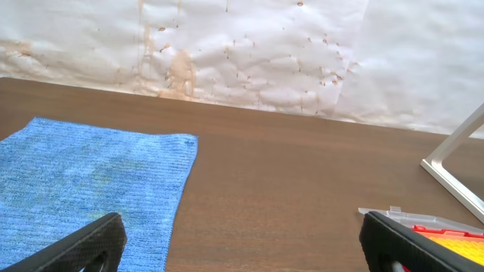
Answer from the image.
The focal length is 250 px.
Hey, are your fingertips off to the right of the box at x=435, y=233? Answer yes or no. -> No.
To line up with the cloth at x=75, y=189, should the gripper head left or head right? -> left
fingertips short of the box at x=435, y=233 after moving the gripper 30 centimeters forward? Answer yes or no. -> No.
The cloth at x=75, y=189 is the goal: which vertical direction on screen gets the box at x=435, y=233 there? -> up
